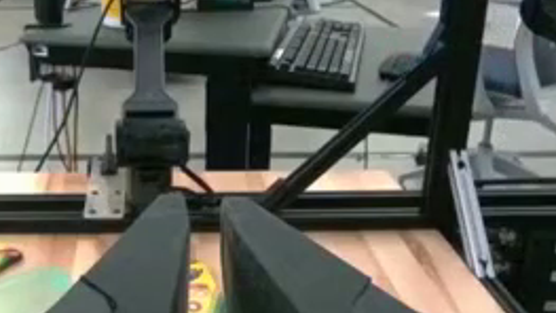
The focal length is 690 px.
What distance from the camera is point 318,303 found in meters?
0.07

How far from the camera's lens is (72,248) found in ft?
2.11

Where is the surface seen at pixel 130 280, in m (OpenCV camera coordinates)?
(-0.016, 0.014, 0.075)

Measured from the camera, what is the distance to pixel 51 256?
62.8 centimetres

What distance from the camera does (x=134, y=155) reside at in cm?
70.6

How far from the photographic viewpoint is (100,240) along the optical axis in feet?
2.17

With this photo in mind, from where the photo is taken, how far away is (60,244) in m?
0.65

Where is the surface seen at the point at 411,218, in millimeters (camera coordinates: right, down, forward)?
(132, 63, 754)

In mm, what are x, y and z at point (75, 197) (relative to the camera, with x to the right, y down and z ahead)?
(-220, 46, 723)

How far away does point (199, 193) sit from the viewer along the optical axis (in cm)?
75.2

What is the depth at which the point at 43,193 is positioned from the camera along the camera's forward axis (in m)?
0.72

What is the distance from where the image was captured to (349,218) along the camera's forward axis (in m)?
0.74
